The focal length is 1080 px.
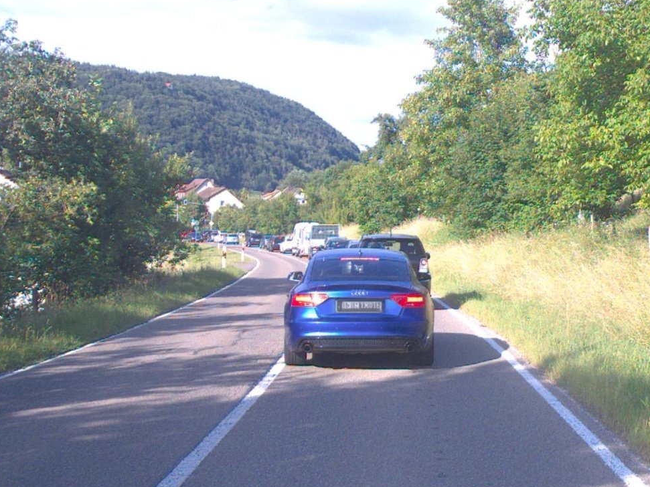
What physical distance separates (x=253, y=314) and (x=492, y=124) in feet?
101

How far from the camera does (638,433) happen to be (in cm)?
808

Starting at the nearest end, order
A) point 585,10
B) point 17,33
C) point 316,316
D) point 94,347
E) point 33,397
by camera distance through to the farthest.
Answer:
point 33,397, point 316,316, point 94,347, point 585,10, point 17,33

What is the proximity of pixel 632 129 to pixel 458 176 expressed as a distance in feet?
90.8

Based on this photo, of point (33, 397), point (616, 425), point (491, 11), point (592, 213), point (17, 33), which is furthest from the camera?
point (491, 11)

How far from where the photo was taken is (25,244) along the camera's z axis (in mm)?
20878

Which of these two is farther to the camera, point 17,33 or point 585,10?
point 17,33

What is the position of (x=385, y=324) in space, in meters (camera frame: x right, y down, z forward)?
(0.69, 0.88, 12.29)

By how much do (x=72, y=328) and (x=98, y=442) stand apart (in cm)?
912

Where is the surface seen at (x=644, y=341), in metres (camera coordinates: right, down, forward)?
(4.18, 1.23, 13.83)

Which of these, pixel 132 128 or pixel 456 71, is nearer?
pixel 132 128

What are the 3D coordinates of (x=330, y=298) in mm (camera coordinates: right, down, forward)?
(69, 588, 12389)

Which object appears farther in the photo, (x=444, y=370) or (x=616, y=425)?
(x=444, y=370)

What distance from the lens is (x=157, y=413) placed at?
389 inches

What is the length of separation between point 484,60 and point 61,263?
1426 inches

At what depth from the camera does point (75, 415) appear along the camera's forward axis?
9672 mm

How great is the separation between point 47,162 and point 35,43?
113 inches

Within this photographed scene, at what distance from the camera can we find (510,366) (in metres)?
13.2

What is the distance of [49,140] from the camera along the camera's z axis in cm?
2364

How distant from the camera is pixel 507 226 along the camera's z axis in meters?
49.6

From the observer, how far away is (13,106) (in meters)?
23.9

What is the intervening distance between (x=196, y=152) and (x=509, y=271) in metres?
10.4

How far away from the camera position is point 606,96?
3099 centimetres
